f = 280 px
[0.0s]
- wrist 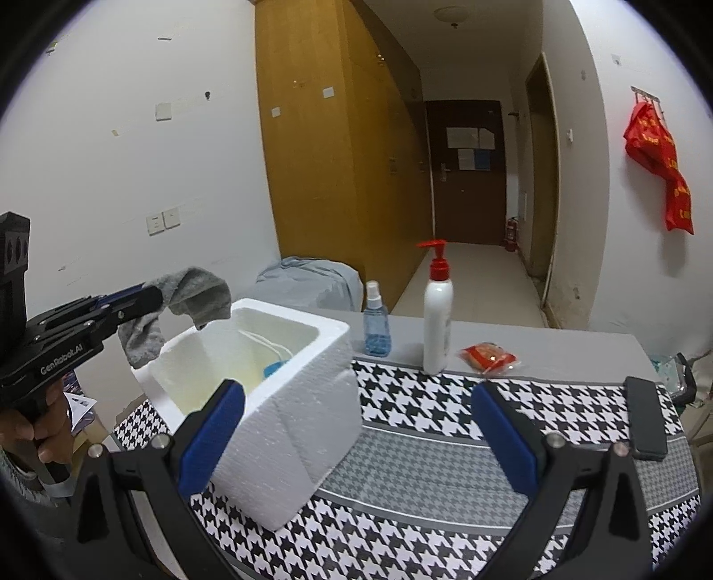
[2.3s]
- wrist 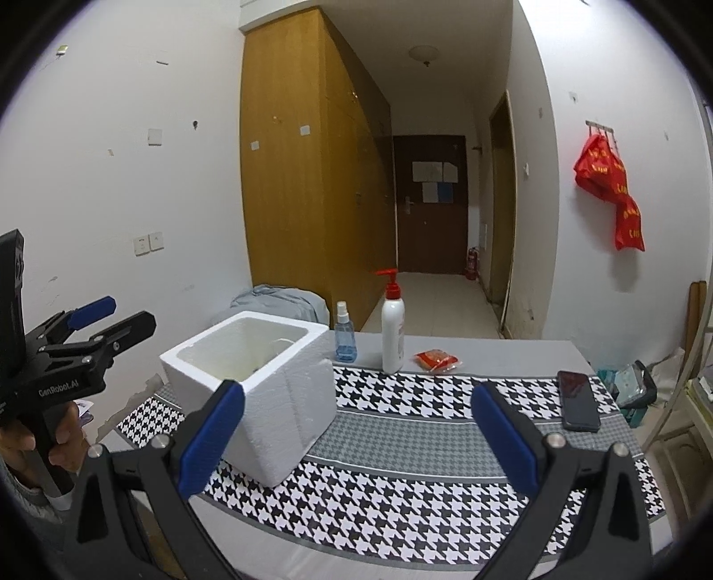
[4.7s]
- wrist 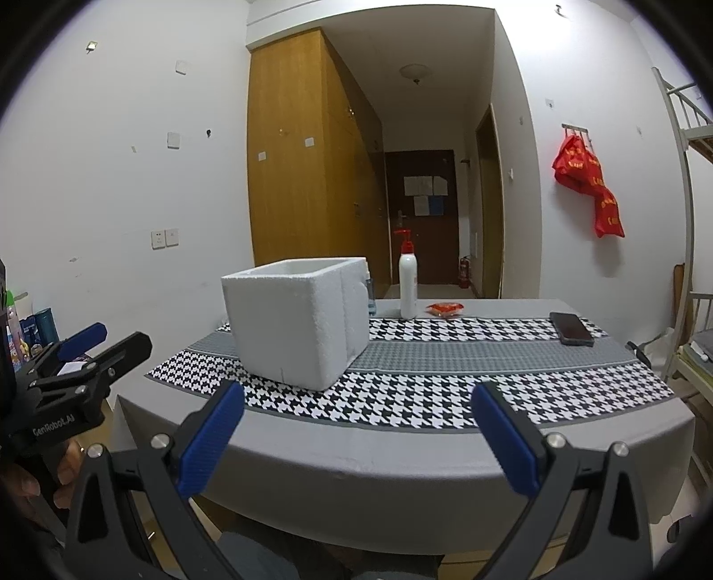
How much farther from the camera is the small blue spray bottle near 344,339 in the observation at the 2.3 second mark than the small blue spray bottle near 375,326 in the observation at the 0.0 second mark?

0.119 m

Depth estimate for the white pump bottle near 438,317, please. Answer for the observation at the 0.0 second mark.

Approx. 0.357 m

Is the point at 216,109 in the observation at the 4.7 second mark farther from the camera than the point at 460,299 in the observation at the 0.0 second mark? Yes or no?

No

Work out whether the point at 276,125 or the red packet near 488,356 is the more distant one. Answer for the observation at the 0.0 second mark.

The point at 276,125

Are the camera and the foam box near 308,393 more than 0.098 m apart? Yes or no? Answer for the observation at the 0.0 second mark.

Yes

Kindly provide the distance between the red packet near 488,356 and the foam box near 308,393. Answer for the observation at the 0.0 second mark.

Approx. 0.302 m

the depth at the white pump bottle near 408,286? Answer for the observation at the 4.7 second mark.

Approx. 0.593 m

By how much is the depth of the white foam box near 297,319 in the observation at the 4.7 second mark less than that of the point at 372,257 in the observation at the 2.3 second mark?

2.306 m

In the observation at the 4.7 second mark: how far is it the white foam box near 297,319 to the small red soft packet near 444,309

Approx. 0.381 m

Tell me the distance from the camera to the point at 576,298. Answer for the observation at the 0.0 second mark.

Approx. 1.195 m

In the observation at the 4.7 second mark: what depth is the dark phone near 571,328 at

Approx. 0.441 m

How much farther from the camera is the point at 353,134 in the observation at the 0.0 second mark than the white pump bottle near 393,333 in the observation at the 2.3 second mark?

0.752 m

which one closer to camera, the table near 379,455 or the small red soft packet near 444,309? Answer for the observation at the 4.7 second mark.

The table

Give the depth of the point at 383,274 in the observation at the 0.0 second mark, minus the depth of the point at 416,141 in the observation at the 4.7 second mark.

-1.649 m

